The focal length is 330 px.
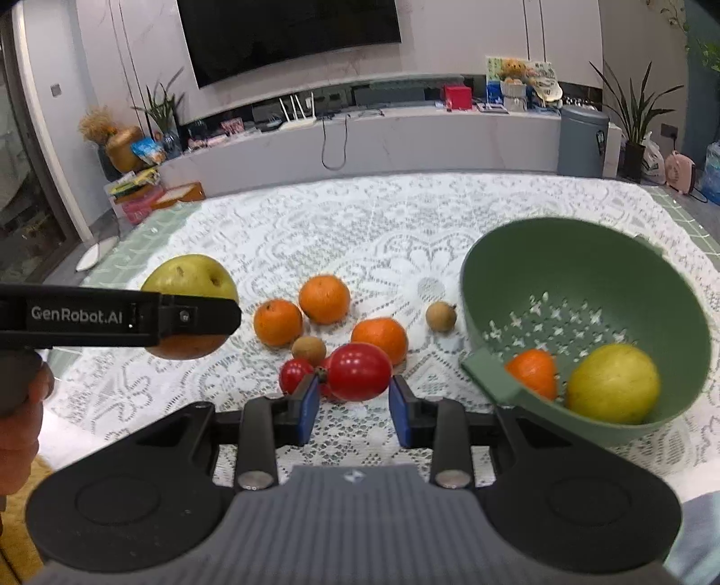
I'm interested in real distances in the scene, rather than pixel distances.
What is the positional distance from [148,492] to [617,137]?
205.0cm

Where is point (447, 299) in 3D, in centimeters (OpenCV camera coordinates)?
(8.7, -0.3, 31.0)

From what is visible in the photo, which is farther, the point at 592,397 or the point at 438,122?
the point at 438,122

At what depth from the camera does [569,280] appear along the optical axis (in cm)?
26.4

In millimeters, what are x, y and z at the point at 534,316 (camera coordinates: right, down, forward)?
(162, 12, 274)

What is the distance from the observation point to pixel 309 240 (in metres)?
0.437

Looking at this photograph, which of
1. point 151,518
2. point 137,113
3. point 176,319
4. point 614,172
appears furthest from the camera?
point 137,113

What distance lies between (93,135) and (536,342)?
2.817m

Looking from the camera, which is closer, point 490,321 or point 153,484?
point 153,484

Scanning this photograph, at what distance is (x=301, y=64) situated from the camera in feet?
5.022

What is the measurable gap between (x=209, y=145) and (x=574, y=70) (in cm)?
220.7

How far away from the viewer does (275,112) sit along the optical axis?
174.7 cm

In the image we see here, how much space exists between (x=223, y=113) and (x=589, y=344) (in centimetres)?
230.1

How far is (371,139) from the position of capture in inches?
61.75

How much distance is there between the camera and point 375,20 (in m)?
1.253

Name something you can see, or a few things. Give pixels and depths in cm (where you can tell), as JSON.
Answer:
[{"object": "white lace cloth", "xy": [360, 225]}, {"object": "yellow pear", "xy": [612, 383], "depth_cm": 15.5}, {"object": "low counter", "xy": [405, 135], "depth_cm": 152.6}, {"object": "red tomato", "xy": [359, 371], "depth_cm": 13.7}, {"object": "orange", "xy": [531, 371], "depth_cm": 18.8}, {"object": "green colander bowl", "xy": [585, 252], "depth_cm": 24.5}]

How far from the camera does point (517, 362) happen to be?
0.199m

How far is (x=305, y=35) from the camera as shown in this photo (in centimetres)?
134.8
